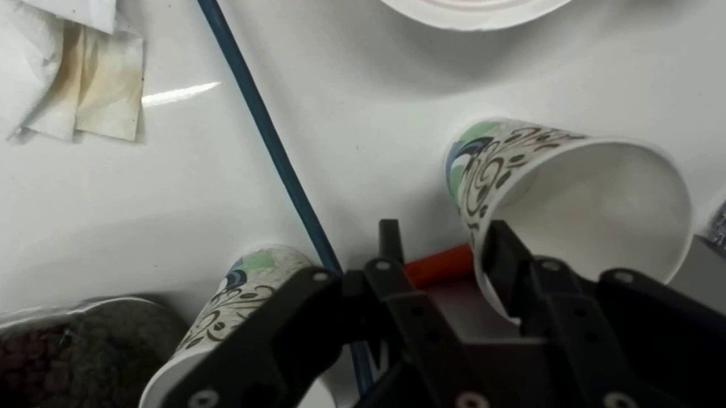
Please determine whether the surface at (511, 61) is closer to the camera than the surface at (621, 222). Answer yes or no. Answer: no
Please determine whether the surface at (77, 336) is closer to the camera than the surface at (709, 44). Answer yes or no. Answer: yes
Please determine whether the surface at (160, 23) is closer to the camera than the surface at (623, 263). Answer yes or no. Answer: no
